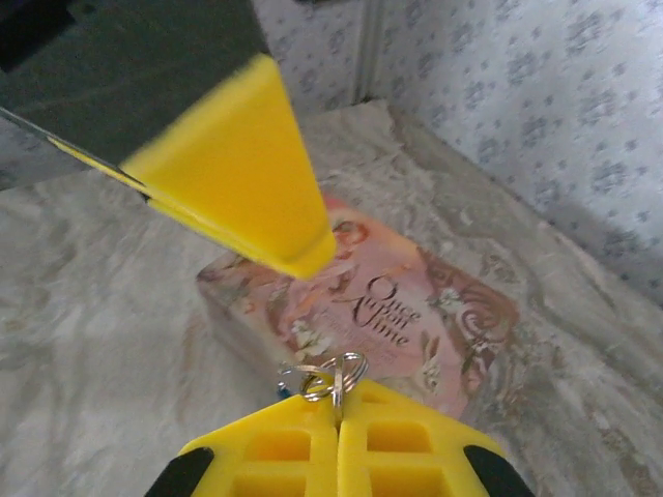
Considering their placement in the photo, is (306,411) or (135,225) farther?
(135,225)

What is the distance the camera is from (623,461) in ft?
1.167

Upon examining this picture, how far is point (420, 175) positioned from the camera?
2.079 feet

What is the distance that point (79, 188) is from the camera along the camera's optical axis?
1.813 ft

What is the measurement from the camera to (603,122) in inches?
17.92

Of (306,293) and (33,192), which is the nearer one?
(306,293)

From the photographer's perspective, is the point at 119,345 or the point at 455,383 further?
the point at 119,345

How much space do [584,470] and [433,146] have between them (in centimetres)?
50.6

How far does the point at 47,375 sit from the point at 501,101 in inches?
24.57

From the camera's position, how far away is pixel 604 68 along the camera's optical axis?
437 millimetres

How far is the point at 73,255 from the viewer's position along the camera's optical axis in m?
0.473

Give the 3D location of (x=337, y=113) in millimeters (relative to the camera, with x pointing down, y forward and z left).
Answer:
(-249, 747, -7)

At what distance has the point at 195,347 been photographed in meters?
0.406

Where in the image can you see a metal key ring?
[334, 375]

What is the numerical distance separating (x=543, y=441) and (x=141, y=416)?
364 mm

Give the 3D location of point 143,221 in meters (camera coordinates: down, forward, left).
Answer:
(-0.035, 0.521, 0.246)

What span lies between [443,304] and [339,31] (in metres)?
0.569

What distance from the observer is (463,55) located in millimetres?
589

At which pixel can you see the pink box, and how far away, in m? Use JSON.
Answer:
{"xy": [414, 321], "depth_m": 0.348}
